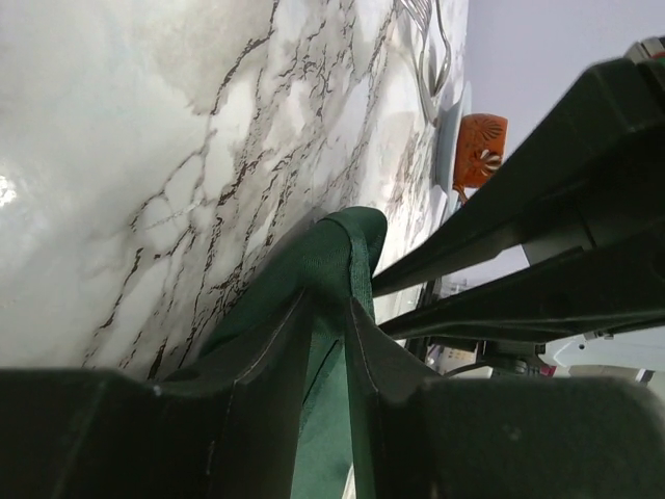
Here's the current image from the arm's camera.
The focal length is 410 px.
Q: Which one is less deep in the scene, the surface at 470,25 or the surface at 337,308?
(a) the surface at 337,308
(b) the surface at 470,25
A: a
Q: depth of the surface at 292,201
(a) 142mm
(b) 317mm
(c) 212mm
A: a
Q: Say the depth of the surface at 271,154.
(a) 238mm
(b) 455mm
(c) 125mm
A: c
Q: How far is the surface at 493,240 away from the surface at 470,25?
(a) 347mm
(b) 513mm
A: b
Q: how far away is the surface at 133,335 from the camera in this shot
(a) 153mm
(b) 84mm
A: b
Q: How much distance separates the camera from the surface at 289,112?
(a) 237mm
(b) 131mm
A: b
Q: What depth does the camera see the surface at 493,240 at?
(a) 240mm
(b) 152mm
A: b
